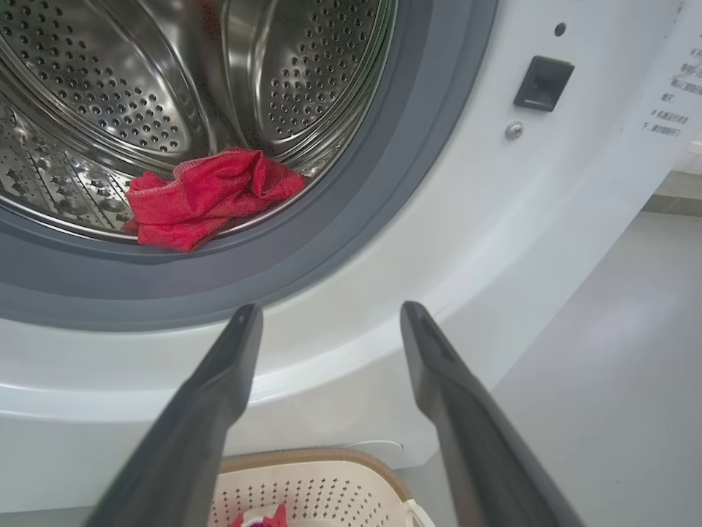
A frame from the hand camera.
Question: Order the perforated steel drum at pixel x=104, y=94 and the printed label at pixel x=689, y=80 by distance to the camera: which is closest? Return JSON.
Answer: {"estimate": "printed label"}

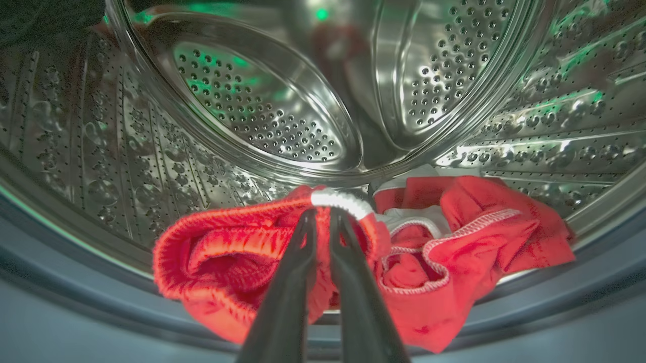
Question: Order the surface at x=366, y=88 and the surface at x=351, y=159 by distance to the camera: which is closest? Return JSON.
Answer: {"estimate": "surface at x=366, y=88"}

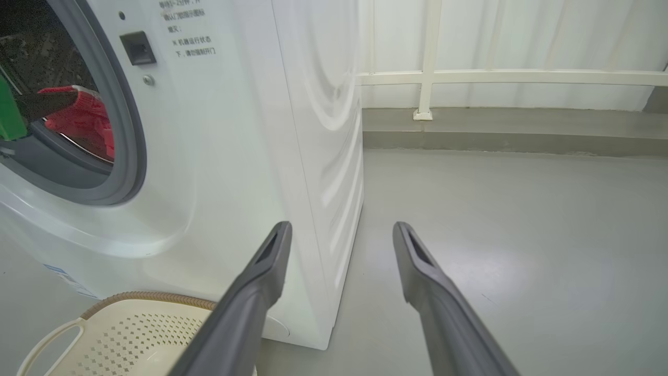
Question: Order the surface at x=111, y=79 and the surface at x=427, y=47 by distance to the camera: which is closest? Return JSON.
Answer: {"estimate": "surface at x=111, y=79"}

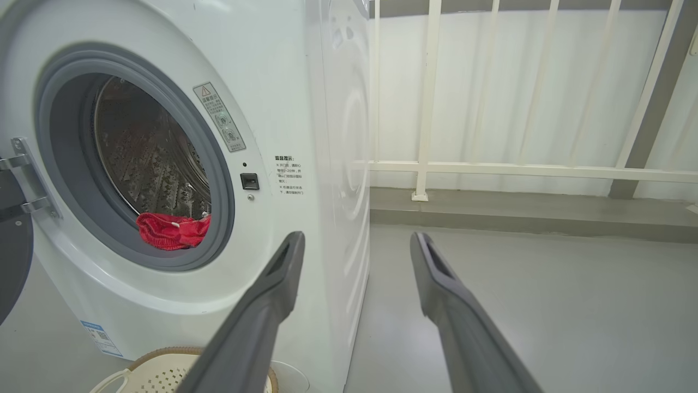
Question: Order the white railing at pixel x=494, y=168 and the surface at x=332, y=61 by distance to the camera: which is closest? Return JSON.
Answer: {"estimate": "surface at x=332, y=61"}

